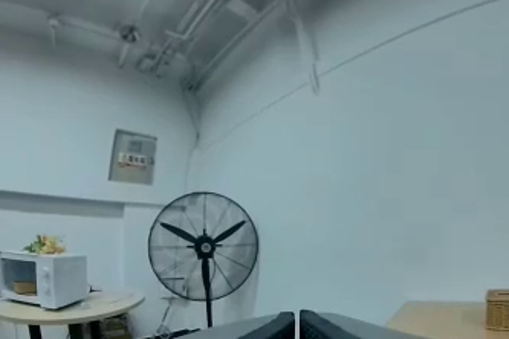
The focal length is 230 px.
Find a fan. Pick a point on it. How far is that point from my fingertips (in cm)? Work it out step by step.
Where the fingertips would meet: pixel (301, 304), depth ≈ 11.0 cm
Fan: pixel (201, 240), depth ≈ 150.8 cm
Ahead = object depth − fingertip depth = 150.8 − 11.0 = 139.8 cm
Right of the fingertips ≈ -58.6 cm
Down from the fingertips ≈ 23.4 cm
Total distance = √(ahead² + right² + down²) = √(139.8² + (-58.6)² + 23.4²) = 153.4 cm
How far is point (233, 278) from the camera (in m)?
1.577
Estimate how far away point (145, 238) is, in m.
2.097
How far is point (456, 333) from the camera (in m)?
0.531
